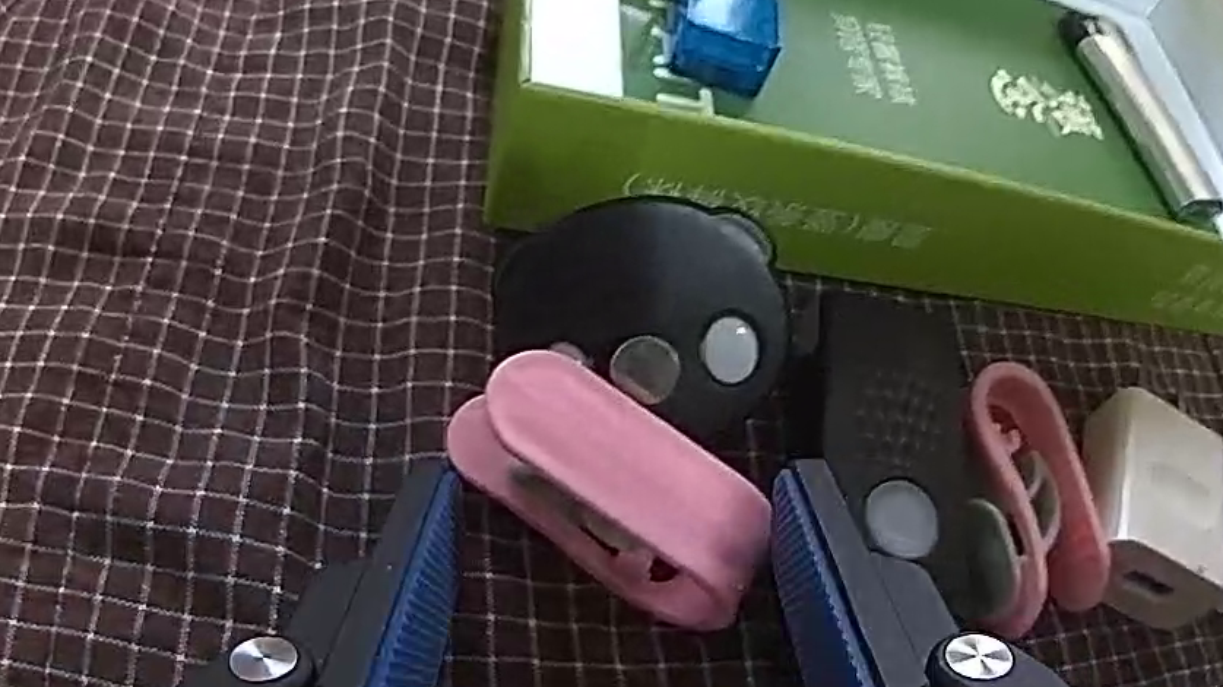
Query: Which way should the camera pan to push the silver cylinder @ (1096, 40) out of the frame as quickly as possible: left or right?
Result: left
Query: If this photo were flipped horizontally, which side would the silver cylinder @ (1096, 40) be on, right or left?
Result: left
